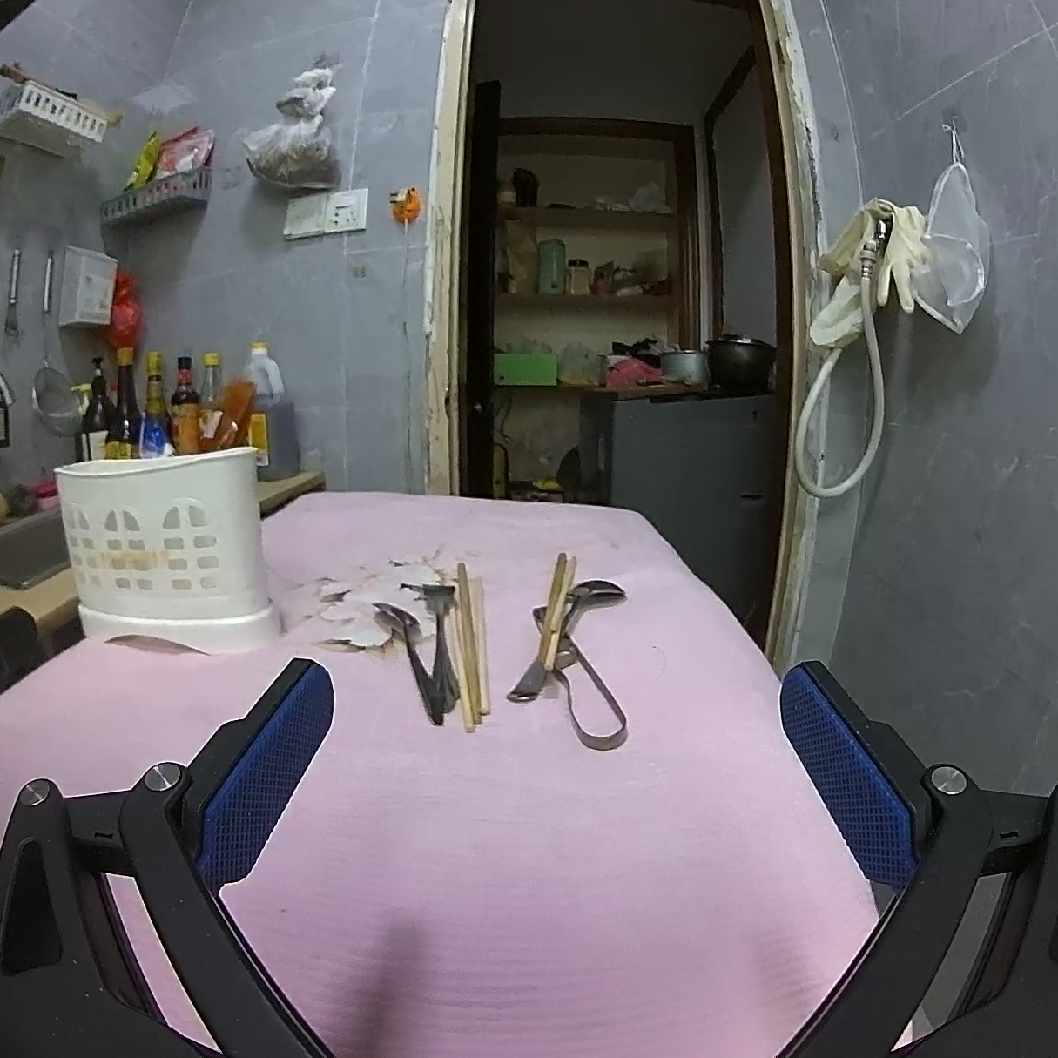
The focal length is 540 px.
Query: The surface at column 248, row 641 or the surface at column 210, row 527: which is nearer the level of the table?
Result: the surface at column 248, row 641
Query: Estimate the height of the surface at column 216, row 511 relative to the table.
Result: approximately 90 millimetres
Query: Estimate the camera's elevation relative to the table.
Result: approximately 163 millimetres
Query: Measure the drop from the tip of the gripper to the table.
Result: approximately 97 millimetres
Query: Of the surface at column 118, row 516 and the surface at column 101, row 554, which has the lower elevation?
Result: the surface at column 101, row 554
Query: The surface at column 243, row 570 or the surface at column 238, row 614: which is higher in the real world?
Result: the surface at column 243, row 570
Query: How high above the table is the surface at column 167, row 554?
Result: approximately 64 millimetres
